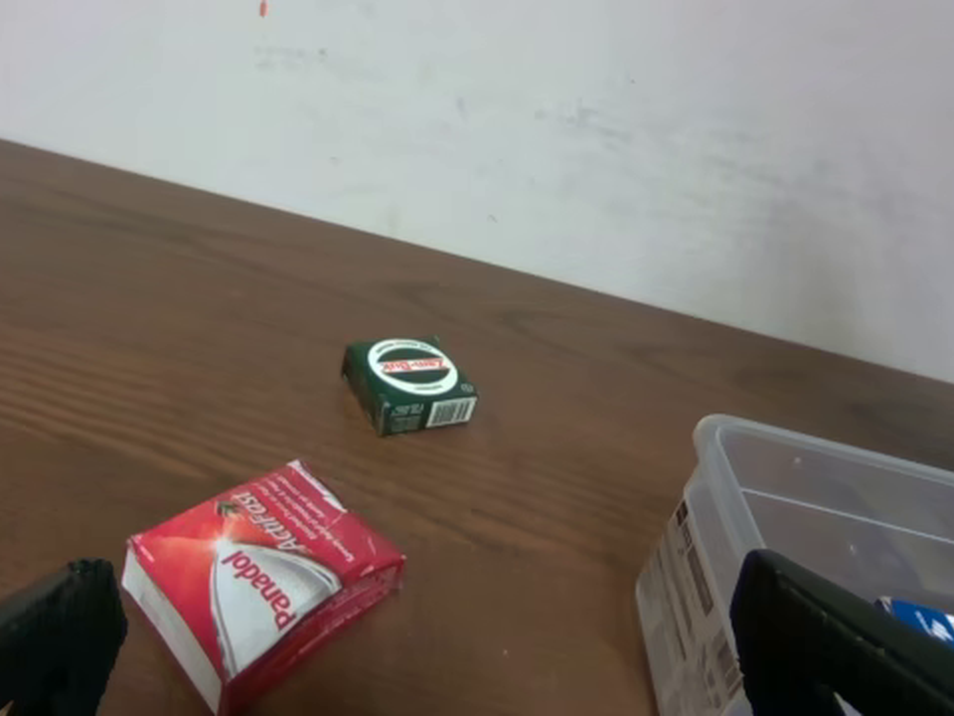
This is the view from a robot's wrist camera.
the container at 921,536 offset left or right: right: 23.6 centimeters
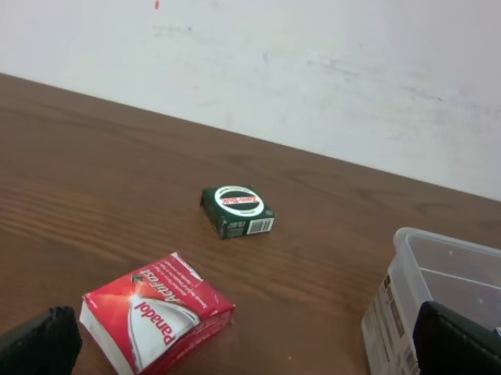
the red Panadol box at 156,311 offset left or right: left: 5.5 centimeters
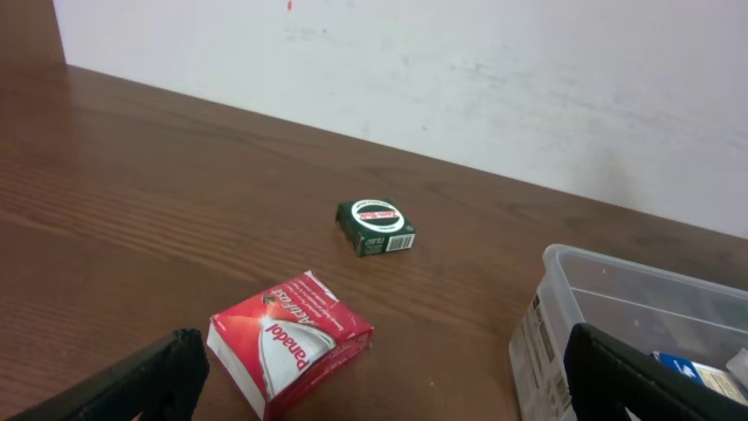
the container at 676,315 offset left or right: right: 23.6 centimeters
